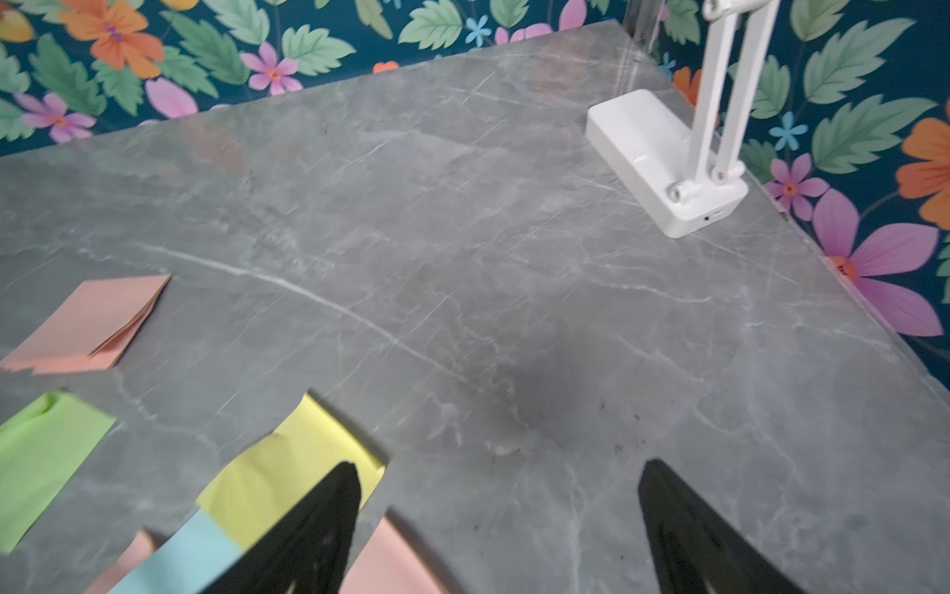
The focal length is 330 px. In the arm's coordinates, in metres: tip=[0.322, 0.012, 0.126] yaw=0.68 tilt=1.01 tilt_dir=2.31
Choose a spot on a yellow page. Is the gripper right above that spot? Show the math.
Yellow page: at (288, 473)
Spot straight below the gripper: (510, 493)
Error right in the image: about -0.132 m
Error up in the image: about 0.009 m
Image right, in the arm's axes = (cos(yaw), sin(yaw)) = (cos(0.68), sin(0.68)) = (0.778, 0.629)
Image up, in the arm's axes = (-sin(yaw), cos(yaw)) = (-0.629, 0.778)
Move = error right * image right + error up * image up = -0.132 * (0.778, 0.629) + 0.009 * (-0.629, 0.778) = (-0.108, -0.076) m
Target = tip + move = (0.322, 0.012) + (-0.108, -0.076) = (0.214, -0.064) m
Distance to move = sqrt((-0.108)^2 + (-0.076)^2) = 0.132 m
Lined up (within 0.02 m)? 0.132 >= 0.02, so no
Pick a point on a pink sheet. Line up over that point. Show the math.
Pink sheet: at (392, 565)
Spot straight below the gripper: (510, 493)
Error right in the image: about -0.066 m
Error up in the image: about -0.033 m
Image right, in the arm's axes = (cos(yaw), sin(yaw)) = (cos(0.68), sin(0.68)) = (0.778, 0.629)
Image up, in the arm's axes = (-sin(yaw), cos(yaw)) = (-0.629, 0.778)
Move = error right * image right + error up * image up = -0.066 * (0.778, 0.629) + (-0.033) * (-0.629, 0.778) = (-0.031, -0.067) m
Target = tip + move = (0.322, 0.012) + (-0.031, -0.067) = (0.291, -0.055) m
Distance to move = sqrt((-0.031)^2 + (-0.067)^2) = 0.074 m
Lined up before moving (within 0.02 m)? 0.074 >= 0.02, so no
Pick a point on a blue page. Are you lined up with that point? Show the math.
Blue page: at (179, 560)
Spot straight below the gripper: (510, 493)
Error right in the image: about -0.186 m
Error up in the image: about -0.031 m
Image right, in the arm's axes = (cos(yaw), sin(yaw)) = (cos(0.68), sin(0.68)) = (0.778, 0.629)
Image up, in the arm's axes = (-sin(yaw), cos(yaw)) = (-0.629, 0.778)
Move = error right * image right + error up * image up = -0.186 * (0.778, 0.629) + (-0.031) * (-0.629, 0.778) = (-0.125, -0.141) m
Target = tip + move = (0.322, 0.012) + (-0.125, -0.141) = (0.197, -0.129) m
Distance to move = sqrt((-0.125)^2 + (-0.141)^2) = 0.188 m
Lined up (within 0.02 m)? 0.188 >= 0.02, so no
